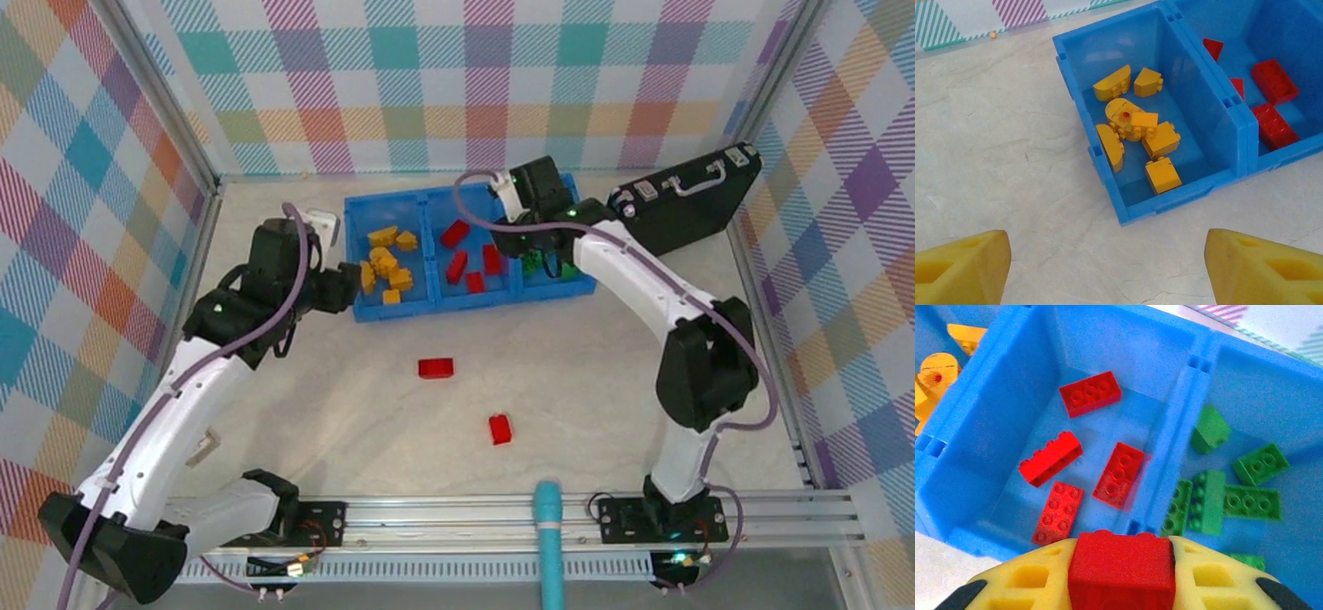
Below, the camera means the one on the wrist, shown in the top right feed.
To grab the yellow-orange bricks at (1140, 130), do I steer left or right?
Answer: Right, as far as I can tell.
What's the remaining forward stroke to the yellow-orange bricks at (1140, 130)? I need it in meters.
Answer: 0.240 meters forward.
